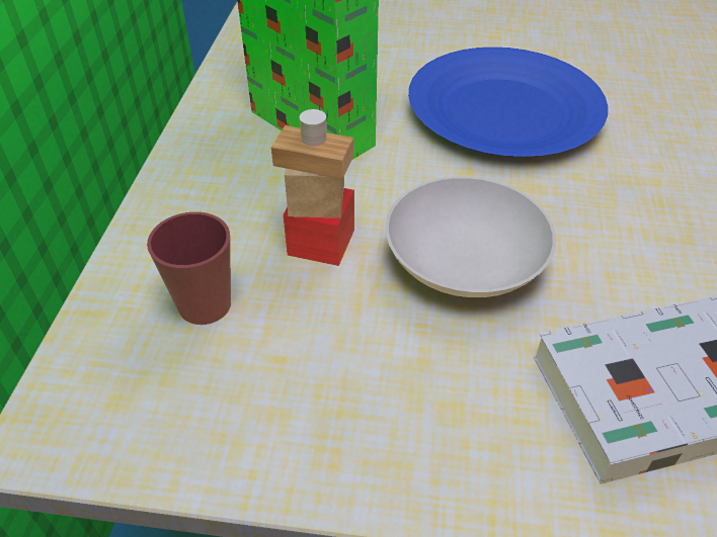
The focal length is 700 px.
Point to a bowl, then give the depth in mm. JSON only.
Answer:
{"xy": [470, 236], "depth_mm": 675}

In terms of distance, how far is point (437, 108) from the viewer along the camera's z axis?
0.818 metres

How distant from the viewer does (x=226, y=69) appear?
0.895 m

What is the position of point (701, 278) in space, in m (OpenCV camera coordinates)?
(0.317, 0.009, 0.641)

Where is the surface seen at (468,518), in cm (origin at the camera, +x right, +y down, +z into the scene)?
(7.6, 17.3, 48.2)

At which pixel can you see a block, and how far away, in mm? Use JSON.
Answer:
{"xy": [313, 156], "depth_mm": 577}

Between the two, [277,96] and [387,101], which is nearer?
[277,96]

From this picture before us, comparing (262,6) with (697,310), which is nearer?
(697,310)

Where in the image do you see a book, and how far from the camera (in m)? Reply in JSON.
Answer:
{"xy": [662, 385], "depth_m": 0.522}

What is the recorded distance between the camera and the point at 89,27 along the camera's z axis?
3.090 feet

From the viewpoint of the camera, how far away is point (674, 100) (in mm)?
848

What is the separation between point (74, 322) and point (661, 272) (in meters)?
0.529

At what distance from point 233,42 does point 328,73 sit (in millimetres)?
314

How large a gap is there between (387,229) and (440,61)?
33.8cm

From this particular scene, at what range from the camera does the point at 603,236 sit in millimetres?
681

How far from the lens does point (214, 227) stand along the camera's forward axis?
0.584 m

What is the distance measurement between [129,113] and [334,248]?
59.6 cm

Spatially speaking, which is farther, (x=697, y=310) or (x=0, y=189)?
(x=0, y=189)

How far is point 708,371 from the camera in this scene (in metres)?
0.531

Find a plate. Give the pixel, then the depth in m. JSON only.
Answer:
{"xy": [507, 101], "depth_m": 0.838}

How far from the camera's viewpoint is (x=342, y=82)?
686 millimetres
